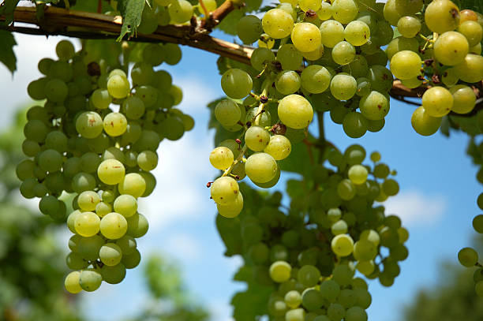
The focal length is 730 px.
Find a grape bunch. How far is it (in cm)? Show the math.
Position in the image: (99, 154)
Edge pixels: (83, 289), (123, 45)
Span in the image = sqrt((123 - 83)**2 + (289 - 45)**2) = 247 px
True span ~ 16.0 cm
Depth = focal length * true span / span in the image = 730 * 16.0 / 247 = 47.3 cm
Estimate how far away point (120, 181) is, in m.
0.453
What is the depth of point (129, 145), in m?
0.484
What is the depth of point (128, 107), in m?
0.471
